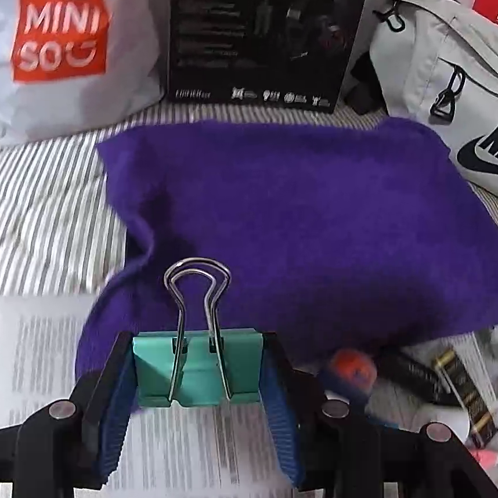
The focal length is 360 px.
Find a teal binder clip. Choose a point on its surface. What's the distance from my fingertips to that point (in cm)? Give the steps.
Where the fingertips would meet: pixel (196, 344), depth ≈ 13.1 cm
Teal binder clip: pixel (201, 368), depth ≈ 10.7 cm
Ahead = object depth - fingertip depth = 10.7 - 13.1 = -2.4 cm
Right of the fingertips ≈ 0.1 cm
Down from the fingertips ≈ 0.2 cm
Total distance = sqrt(ahead^2 + right^2 + down^2) = sqrt((-2.4)^2 + 0.1^2 + 0.2^2) = 2.4 cm
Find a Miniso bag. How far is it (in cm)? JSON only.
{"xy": [52, 40], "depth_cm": 24.2}
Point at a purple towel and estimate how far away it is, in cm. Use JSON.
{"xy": [349, 237], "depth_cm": 27.4}
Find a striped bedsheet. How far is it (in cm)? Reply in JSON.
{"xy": [26, 221], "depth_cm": 27.6}
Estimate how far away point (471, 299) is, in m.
0.238
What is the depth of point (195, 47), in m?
0.338
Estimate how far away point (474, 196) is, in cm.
27.6
